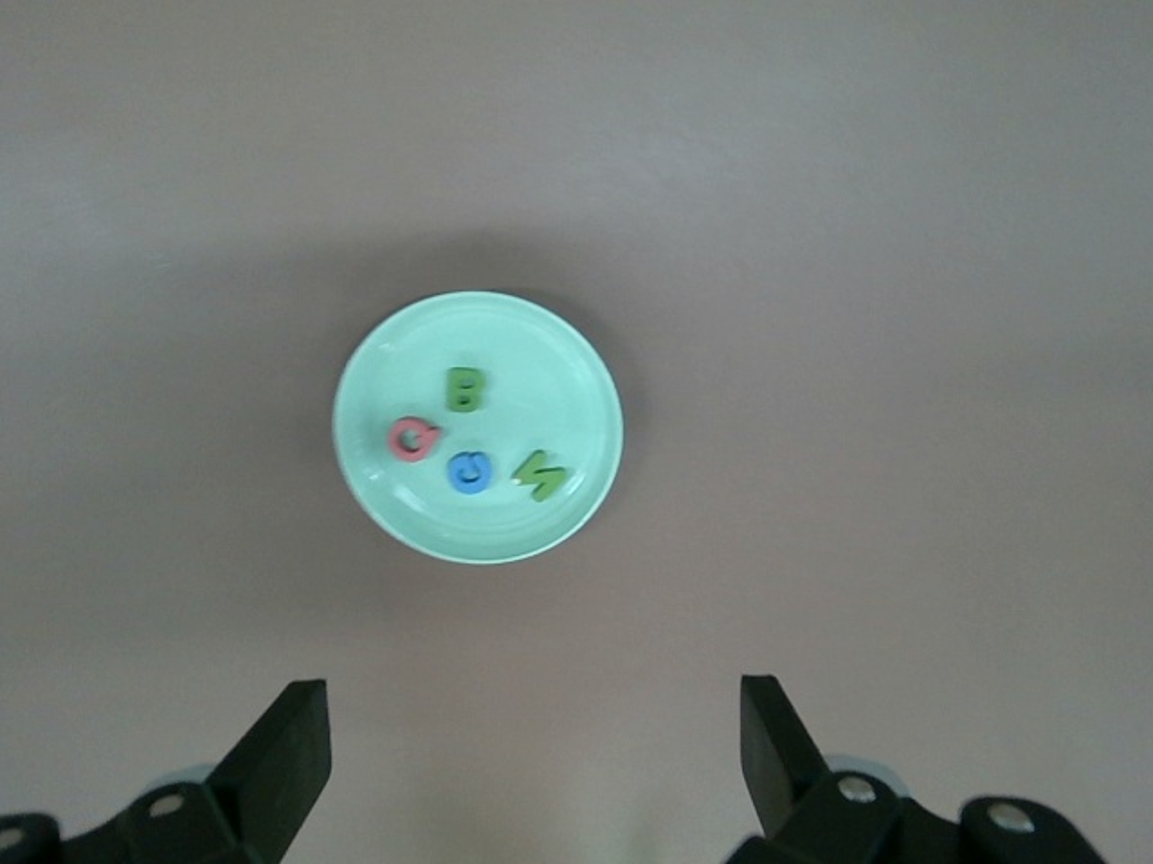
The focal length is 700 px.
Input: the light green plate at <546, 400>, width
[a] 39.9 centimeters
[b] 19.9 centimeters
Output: b
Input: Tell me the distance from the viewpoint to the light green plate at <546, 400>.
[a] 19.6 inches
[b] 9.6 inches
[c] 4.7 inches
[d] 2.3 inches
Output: a
